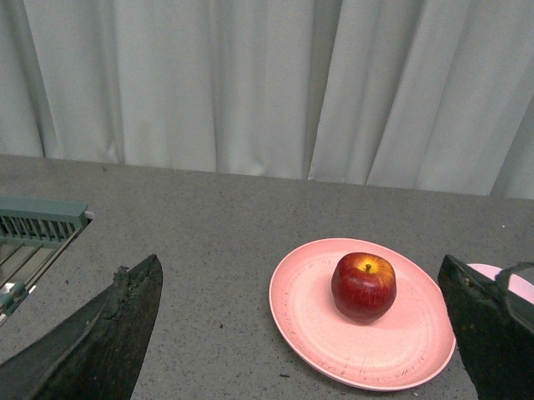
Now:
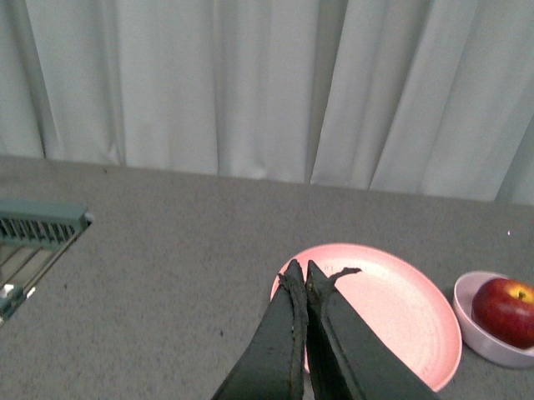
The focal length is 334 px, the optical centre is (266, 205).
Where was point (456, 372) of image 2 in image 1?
[450, 361]
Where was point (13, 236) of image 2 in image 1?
[14, 234]
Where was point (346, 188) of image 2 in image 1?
[343, 184]
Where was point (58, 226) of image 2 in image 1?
[59, 224]
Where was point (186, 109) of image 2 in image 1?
[184, 107]
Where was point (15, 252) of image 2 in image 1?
[16, 251]
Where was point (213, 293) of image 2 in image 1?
[212, 287]
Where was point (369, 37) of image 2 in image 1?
[364, 34]
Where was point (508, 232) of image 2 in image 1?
[503, 225]
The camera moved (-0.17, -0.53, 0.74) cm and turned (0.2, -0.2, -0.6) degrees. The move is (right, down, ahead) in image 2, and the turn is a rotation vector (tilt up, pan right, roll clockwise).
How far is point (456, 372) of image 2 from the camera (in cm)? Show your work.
Match in image 1: (450, 361)
Lens distortion: small
Without the rotation = (450, 361) rotated by (-0.2, 0.2, 0.6) degrees = (450, 365)
Disparity in y = 365 - 372 = -7 px, too small to triangulate
Depth by eye ≈ 37.7 cm
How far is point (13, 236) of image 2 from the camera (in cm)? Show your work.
Match in image 1: (14, 234)
Lens distortion: small
Without the rotation = (14, 234) rotated by (-0.2, 0.2, 0.6) degrees = (15, 232)
Disparity in y = 232 - 236 = -4 px, too small to triangulate
Depth by eye ≈ 61.7 cm
